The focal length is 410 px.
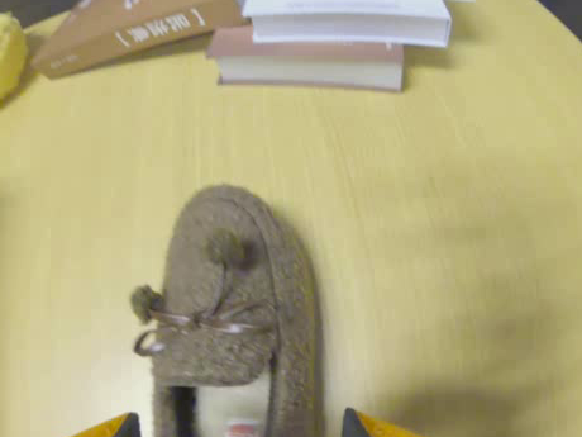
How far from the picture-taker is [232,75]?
1.193 feet

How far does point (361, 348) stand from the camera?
238mm

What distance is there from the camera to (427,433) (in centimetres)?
20.5

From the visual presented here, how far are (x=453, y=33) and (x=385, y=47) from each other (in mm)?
111

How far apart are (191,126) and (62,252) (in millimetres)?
167

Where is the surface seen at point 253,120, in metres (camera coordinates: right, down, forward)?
(-0.029, -0.094, 0.339)

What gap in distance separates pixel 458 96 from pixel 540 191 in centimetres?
11.3

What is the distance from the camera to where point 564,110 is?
0.966 feet

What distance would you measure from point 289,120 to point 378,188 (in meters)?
0.102

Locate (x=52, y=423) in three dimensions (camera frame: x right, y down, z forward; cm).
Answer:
(-17.8, 17.5, 23.9)

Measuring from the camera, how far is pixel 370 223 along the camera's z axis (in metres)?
0.276

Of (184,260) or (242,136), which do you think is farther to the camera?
(242,136)

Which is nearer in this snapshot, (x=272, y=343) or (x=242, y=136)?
(x=272, y=343)

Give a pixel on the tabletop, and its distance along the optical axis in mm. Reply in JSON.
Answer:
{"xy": [500, 210], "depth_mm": 265}

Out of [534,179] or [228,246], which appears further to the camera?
[534,179]

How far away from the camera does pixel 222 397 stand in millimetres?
207

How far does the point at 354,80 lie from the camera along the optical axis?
1.099ft

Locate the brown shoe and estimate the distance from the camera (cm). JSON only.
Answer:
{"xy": [239, 348], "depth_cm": 17.7}

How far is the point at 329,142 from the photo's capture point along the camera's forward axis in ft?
1.035
